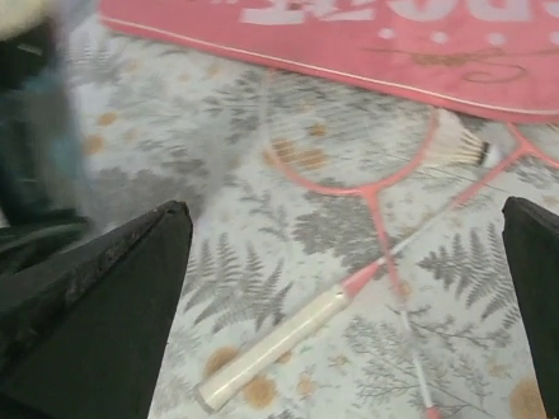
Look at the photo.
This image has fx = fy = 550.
Q: Determine whether the tube at x=8, y=106 is within 40 centimeters of the end-effector fingertips. Write 1 for yes and 0 for no.
A: 1
